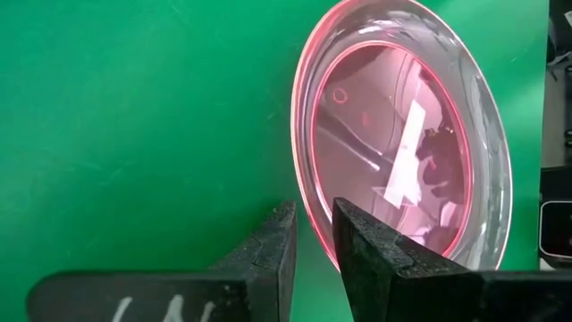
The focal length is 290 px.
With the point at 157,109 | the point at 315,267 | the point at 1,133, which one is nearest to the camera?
the point at 1,133

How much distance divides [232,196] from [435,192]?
0.388ft

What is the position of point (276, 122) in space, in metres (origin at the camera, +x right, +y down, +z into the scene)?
(-0.005, -0.017, 0.119)

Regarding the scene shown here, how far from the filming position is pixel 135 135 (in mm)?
91

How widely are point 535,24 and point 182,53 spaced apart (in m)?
0.338

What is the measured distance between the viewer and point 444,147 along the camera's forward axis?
0.171 m

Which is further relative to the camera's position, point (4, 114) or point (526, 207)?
point (526, 207)

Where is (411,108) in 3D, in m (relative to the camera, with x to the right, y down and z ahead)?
(0.068, -0.030, 0.158)

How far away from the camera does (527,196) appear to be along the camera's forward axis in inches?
8.52

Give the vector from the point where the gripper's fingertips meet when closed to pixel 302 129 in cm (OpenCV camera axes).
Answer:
(-0.4, -3.3, 1.0)

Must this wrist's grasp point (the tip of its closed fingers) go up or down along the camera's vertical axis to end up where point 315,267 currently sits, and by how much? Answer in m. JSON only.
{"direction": "down", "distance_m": 0.024}

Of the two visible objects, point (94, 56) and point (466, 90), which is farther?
point (466, 90)

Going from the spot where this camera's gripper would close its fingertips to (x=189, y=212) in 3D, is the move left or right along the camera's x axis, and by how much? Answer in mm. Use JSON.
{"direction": "left", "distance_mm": 44}

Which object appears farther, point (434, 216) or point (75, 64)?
point (434, 216)

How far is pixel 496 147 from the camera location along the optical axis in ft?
0.595

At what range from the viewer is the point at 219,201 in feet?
0.338

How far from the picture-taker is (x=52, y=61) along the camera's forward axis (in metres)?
0.082

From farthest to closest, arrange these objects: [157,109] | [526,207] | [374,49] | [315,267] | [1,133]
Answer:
[526,207]
[374,49]
[315,267]
[157,109]
[1,133]

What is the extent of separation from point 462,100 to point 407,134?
0.178 feet

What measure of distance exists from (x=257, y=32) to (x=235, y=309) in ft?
0.364

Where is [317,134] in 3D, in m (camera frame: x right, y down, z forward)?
(0.013, -0.013, 0.127)

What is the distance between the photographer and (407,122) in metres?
0.156

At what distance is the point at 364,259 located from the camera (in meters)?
0.070

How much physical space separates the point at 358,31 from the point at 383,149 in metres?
0.059

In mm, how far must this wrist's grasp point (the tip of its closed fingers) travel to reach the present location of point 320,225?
9

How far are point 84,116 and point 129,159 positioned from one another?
17 mm

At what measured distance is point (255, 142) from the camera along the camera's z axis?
0.113 m
